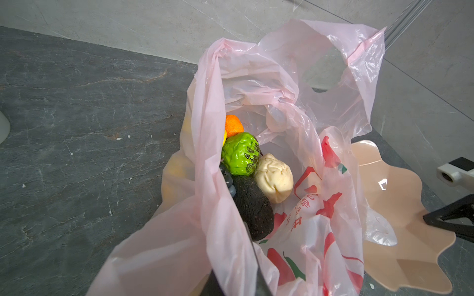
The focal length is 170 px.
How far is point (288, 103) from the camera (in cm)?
24.4
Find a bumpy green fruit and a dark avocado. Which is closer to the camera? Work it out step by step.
Bumpy green fruit: pixel (240, 154), depth ~ 24.9 cm
Dark avocado: pixel (252, 205), depth ~ 21.4 cm
Comparison: 21.4 < 24.9
Answer: dark avocado
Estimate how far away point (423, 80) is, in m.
0.58
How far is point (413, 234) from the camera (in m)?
0.30
